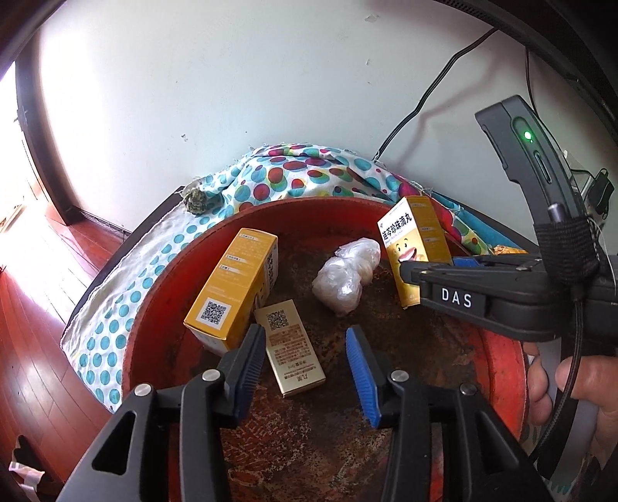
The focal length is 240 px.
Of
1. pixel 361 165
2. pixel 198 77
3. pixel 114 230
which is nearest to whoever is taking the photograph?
pixel 361 165

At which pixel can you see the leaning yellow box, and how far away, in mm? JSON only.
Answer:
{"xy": [232, 286], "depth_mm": 144}

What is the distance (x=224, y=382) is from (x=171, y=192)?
0.675 metres

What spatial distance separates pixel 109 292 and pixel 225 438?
386 mm

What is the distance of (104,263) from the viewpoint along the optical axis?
35.62 inches

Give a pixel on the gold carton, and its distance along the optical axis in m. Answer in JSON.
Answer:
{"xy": [290, 348], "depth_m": 0.145}

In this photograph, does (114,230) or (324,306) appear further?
(114,230)

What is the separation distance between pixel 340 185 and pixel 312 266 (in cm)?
10.8

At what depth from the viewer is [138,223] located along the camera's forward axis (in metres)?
0.797

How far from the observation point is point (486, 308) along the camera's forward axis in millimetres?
73

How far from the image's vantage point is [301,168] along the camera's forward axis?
0.913 ft

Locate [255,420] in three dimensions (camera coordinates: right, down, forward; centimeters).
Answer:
(-3.4, 10.6, 13.7)

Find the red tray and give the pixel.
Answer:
[506, 371]

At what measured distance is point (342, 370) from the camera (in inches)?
6.51

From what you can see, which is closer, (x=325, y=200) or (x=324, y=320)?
(x=324, y=320)

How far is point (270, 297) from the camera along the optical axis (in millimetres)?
199

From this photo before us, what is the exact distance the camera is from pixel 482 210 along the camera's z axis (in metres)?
0.329

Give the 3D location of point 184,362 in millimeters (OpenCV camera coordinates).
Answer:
(-93, 74, 155)

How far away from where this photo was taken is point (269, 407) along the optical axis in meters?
0.144

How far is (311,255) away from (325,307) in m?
0.058
